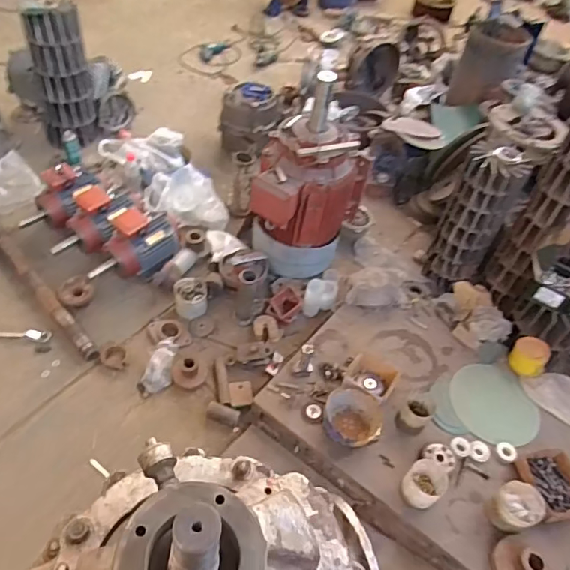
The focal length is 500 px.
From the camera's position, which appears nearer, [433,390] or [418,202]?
[433,390]

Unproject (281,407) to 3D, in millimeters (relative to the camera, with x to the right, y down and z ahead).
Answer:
(-11, 382, 1570)

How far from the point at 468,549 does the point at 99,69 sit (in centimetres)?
249.6

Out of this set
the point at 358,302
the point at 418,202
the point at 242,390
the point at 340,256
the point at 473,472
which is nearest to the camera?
the point at 473,472

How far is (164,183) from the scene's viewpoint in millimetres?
2114

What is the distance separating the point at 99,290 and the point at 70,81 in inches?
41.67

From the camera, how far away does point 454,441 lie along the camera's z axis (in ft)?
5.017

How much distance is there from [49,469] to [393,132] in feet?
6.483

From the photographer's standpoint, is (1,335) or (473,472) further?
(1,335)

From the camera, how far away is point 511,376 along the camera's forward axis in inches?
68.03

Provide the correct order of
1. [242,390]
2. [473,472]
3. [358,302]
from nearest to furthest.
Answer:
1. [473,472]
2. [242,390]
3. [358,302]

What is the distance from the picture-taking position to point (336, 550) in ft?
2.317

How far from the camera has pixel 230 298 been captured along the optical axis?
186.1cm

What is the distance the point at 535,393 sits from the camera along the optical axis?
1.719m

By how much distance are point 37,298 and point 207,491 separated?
143.2 centimetres

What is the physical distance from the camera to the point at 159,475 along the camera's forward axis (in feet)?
1.940

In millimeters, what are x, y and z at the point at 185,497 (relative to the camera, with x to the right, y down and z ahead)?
(-114, 243, 577)

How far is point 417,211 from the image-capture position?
2305mm

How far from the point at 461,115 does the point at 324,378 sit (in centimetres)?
162.6

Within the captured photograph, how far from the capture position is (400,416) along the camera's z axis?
5.016 feet

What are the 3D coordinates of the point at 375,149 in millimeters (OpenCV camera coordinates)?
(441, -661, 2462)

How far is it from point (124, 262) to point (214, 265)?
1.105 ft
